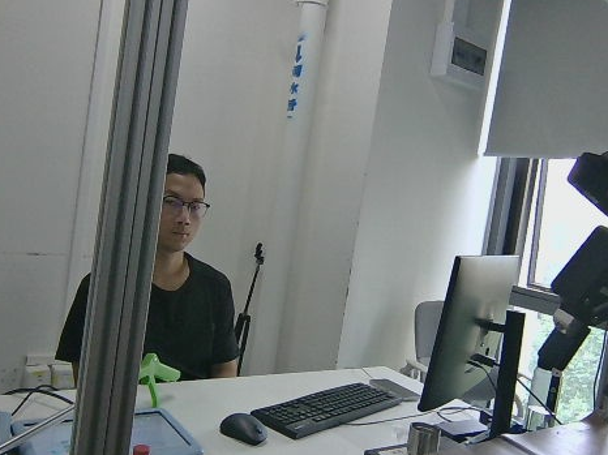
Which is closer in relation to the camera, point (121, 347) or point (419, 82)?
point (121, 347)

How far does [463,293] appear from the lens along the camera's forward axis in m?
1.269

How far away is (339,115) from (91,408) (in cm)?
210.5

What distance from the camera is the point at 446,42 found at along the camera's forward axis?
267.8 centimetres

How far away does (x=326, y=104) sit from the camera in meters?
2.670

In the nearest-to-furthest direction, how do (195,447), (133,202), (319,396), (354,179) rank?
(133,202), (195,447), (319,396), (354,179)

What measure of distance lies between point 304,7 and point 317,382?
1.703 metres

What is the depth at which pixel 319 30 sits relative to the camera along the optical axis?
2705 millimetres

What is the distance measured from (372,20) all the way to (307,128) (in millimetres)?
535

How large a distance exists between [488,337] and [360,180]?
1.178m

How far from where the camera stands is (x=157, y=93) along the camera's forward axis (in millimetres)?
635

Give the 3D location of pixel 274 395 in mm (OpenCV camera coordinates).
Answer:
(-76, 437, 1570)

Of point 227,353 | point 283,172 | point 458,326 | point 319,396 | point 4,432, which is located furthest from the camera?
point 283,172

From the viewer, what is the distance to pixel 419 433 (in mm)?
1136

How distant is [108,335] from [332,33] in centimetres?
227.4

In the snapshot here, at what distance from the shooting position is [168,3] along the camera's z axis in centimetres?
62.2

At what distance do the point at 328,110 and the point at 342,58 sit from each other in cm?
22.9

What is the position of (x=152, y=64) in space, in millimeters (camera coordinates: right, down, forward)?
(-157, -168, 626)

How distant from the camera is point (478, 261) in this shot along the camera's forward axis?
1.310m

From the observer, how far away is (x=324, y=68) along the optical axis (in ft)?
8.864

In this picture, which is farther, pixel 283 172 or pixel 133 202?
pixel 283 172

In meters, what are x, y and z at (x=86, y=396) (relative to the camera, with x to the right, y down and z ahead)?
(-0.236, 0.185, 0.656)
